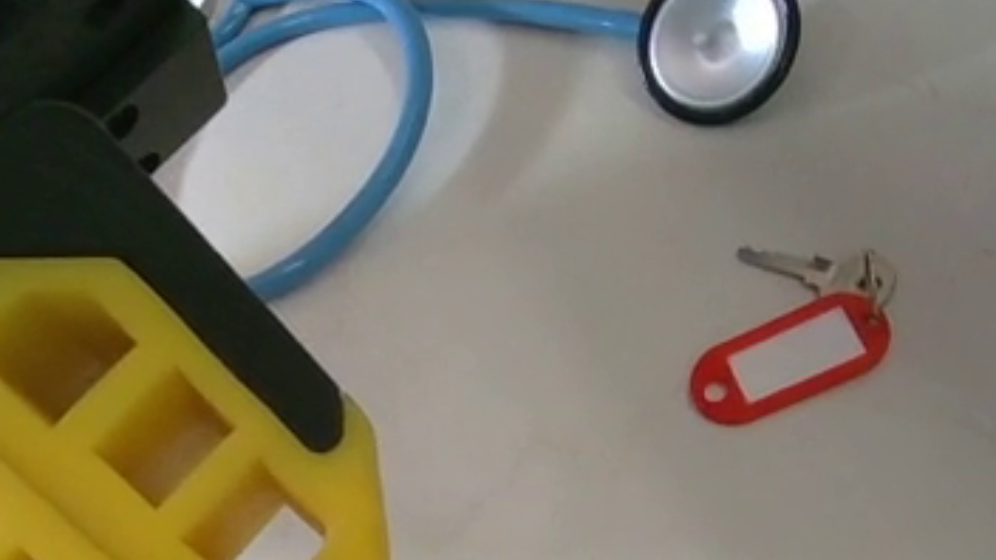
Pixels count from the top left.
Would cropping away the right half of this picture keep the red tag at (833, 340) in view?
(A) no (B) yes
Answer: A
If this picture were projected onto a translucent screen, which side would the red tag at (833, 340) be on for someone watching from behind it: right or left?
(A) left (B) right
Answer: A
